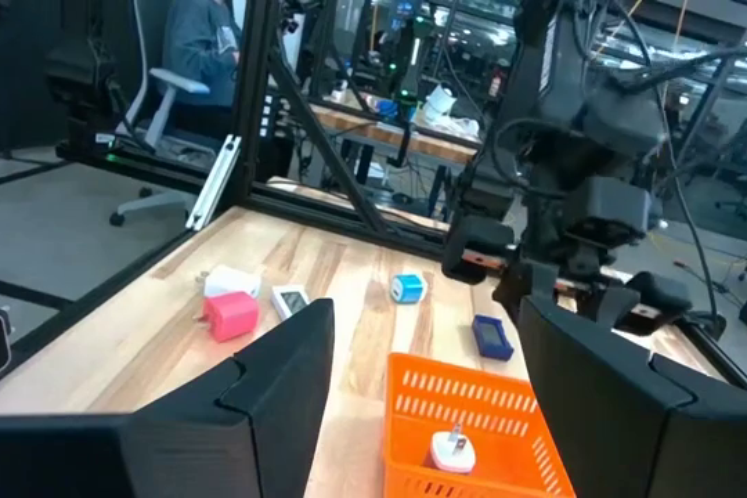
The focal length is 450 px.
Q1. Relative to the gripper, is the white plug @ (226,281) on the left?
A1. Yes

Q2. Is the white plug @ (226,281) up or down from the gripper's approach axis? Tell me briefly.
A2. Go down.

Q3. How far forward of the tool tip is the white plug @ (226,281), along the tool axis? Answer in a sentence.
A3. The along-axis distance from the fingertips to the white plug @ (226,281) works out to 32.1 cm.

